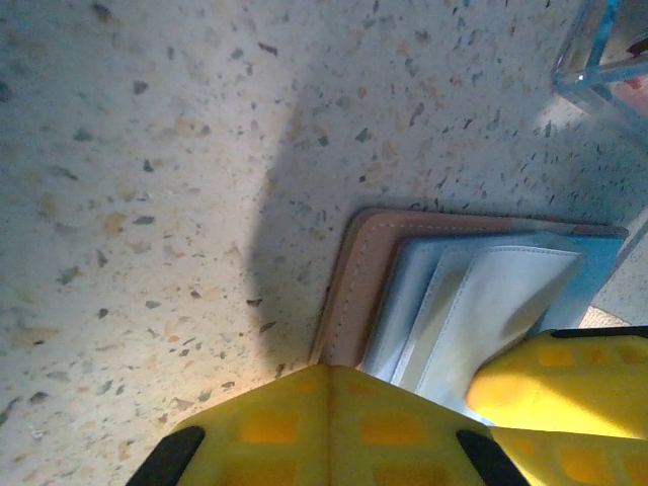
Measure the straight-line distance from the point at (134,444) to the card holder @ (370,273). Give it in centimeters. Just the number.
5.7
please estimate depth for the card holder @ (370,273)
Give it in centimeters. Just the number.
8.6
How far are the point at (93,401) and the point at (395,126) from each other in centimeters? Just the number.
7.3
